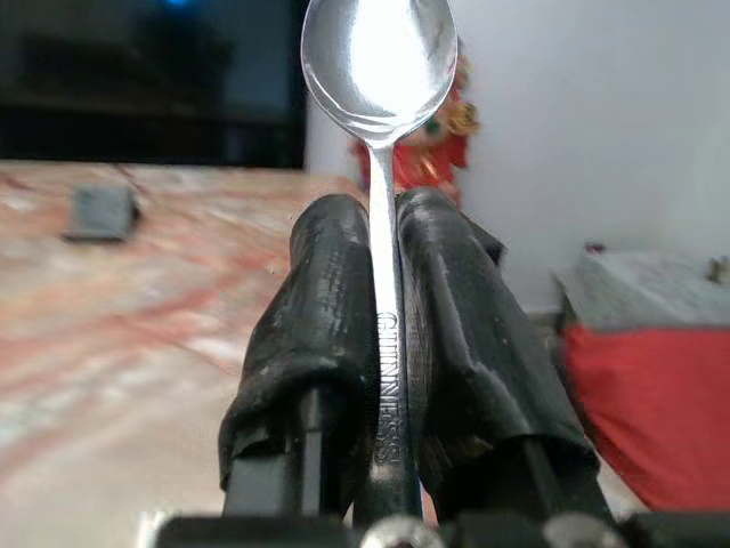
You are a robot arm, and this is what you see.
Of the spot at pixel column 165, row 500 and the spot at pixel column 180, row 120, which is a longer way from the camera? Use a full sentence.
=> Looking at the spot at pixel column 165, row 500 and the spot at pixel column 180, row 120, the one further back is the spot at pixel column 180, row 120.
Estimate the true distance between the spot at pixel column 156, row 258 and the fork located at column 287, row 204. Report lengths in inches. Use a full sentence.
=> I don't see the fork anywhere in the frame.
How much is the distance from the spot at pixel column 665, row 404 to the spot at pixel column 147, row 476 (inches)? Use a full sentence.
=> The actual distance between the spot at pixel column 665, row 404 and the spot at pixel column 147, row 476 is close to 20.9 in.
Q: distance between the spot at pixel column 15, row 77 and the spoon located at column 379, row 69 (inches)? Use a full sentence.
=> The straight-line distance between the spot at pixel column 15, row 77 and the spoon located at column 379, row 69 is 40.7 in.
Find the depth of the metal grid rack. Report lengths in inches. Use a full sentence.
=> I don't see the metal grid rack anywhere in the frame.
